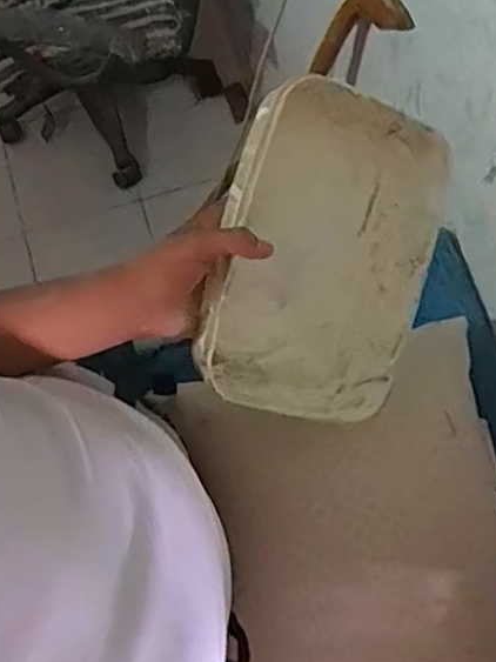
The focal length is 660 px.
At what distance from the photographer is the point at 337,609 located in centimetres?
66.7

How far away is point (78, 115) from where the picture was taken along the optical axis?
162.3 cm

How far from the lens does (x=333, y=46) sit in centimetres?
88.6

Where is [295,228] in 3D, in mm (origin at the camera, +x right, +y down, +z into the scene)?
(42, -92, 590)

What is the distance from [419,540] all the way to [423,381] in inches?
6.26

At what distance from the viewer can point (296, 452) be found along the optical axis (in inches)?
26.77

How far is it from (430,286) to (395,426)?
216mm

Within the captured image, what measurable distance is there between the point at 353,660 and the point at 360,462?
18.0 centimetres

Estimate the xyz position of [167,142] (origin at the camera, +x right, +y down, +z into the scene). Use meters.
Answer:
(-0.211, -0.495, 1.682)

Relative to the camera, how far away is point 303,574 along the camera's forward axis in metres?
0.670

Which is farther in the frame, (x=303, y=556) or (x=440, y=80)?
(x=440, y=80)

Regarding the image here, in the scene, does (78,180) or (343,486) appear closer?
(343,486)

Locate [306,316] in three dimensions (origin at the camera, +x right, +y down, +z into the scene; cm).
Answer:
(5.1, -1.5, 60.3)

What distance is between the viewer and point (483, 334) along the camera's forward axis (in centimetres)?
85.9

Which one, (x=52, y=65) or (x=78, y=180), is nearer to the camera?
(x=52, y=65)

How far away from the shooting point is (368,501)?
0.669 m

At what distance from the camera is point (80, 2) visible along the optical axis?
1.241 metres

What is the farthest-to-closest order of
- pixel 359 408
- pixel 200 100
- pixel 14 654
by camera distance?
1. pixel 200 100
2. pixel 359 408
3. pixel 14 654

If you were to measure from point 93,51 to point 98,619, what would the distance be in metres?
1.057

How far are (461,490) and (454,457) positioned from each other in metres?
0.033

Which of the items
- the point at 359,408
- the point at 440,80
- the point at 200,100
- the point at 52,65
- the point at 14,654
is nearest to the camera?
the point at 14,654

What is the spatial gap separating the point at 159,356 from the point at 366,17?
1.665ft

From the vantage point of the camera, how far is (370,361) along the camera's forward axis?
634 mm
